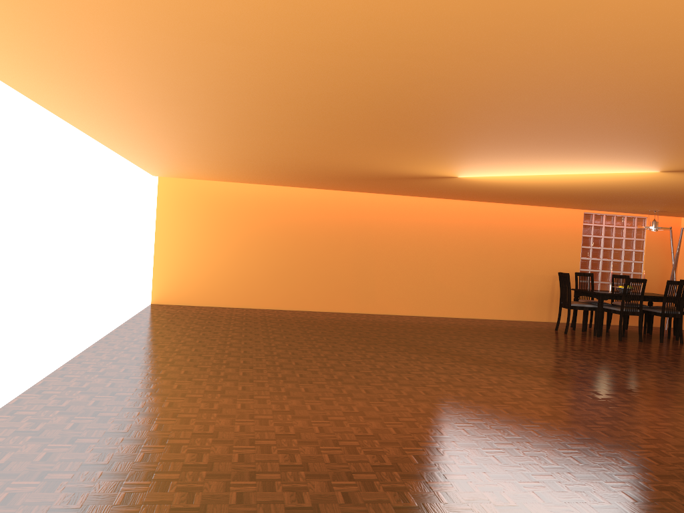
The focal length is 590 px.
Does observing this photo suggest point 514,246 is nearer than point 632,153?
No

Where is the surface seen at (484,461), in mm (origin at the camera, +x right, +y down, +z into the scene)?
(690, 994, 2868)

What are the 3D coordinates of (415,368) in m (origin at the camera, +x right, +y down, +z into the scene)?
(0.61, 0.94, 4.97)

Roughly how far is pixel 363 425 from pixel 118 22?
7.70 feet

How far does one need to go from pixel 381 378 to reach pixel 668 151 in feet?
8.16

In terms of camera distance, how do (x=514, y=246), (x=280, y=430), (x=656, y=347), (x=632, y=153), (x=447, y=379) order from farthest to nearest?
(x=514, y=246), (x=656, y=347), (x=447, y=379), (x=632, y=153), (x=280, y=430)

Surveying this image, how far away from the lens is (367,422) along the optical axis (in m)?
3.38

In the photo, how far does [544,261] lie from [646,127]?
6.16 meters

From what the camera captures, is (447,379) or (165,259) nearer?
(447,379)

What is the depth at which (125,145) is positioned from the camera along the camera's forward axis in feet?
16.4

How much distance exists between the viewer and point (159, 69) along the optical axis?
2.57m

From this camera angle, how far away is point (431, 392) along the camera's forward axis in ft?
13.7

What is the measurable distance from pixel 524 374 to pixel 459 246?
396cm

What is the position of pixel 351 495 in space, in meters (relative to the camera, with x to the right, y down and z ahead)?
(0.04, 0.96, 2.39)

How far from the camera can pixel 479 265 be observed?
8.86 metres

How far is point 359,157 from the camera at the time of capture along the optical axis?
4.81 m

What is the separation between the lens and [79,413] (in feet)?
10.5

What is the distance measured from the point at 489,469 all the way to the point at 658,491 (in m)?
0.73

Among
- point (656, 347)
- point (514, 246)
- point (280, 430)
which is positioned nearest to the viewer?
point (280, 430)

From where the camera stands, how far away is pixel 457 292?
8.82m

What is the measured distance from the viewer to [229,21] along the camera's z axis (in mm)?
1934

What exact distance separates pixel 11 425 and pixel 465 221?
6.95 m
